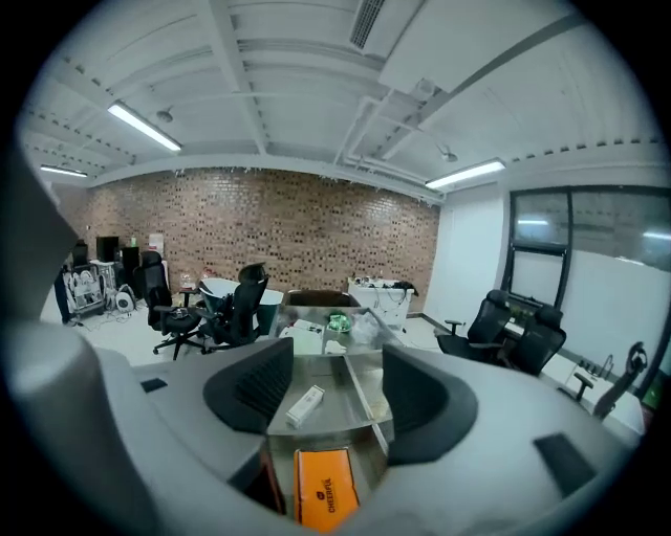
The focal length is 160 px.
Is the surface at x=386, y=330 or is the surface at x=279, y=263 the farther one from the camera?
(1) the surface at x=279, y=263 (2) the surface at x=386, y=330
1
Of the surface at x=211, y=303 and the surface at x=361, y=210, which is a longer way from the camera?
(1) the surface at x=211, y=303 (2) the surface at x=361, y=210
2
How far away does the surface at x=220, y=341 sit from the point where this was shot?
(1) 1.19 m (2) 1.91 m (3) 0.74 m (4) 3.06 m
1
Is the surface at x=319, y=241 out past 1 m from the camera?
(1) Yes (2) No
1
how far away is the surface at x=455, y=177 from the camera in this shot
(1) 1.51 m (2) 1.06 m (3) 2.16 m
1
